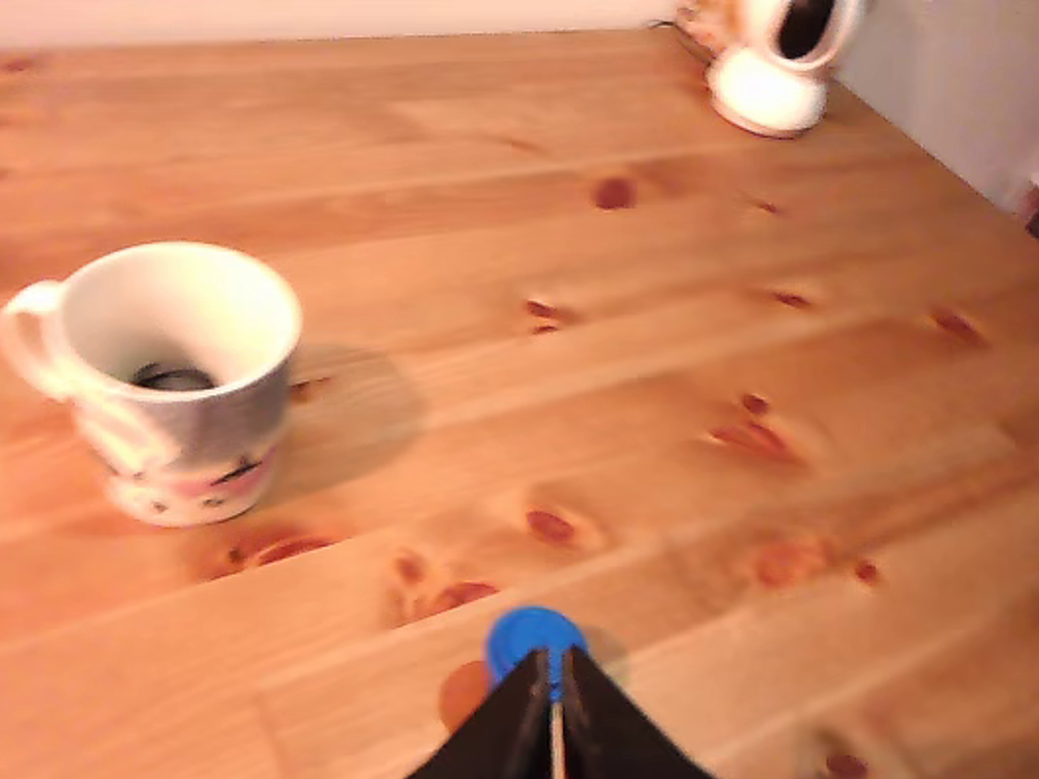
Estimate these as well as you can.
For a robot that picked up the small handle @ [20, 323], which way would it carry it to reach the cup, left or right in the frame? Format: JSON
=> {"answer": "right"}
Does the cup come in narrower than 0.2 m? Format: JSON
=> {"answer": true}
